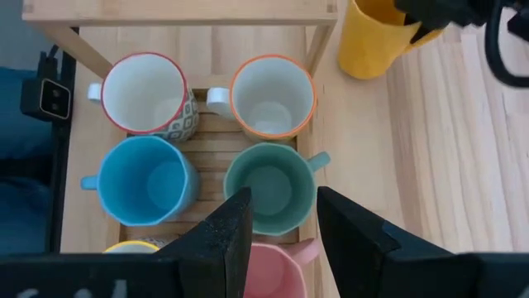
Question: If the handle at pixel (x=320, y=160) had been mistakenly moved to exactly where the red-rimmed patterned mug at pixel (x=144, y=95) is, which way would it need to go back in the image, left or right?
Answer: right

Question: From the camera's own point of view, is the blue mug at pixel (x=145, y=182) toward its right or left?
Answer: left

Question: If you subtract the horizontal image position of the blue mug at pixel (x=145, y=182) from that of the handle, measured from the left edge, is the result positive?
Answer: yes

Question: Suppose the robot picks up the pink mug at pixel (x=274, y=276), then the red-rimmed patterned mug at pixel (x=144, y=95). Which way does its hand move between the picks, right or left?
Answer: left

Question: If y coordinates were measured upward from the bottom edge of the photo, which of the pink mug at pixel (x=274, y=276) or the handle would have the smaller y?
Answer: the pink mug

